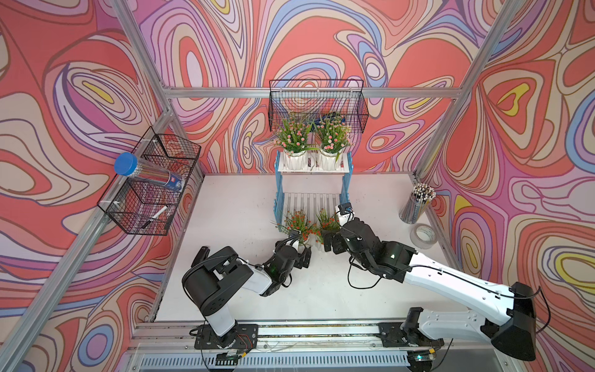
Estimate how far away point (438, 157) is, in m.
1.101
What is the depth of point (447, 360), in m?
0.702
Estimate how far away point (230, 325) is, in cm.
63.0
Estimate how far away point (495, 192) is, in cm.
77.1
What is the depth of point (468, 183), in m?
0.893
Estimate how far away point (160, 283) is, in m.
0.907
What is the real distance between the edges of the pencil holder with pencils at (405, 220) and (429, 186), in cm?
18.6
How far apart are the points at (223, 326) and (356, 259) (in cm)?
39.8
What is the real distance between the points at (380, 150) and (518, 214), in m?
0.606
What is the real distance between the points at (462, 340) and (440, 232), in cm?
59.9
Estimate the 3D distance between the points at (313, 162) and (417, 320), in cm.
60.5
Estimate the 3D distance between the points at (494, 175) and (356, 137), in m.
0.554
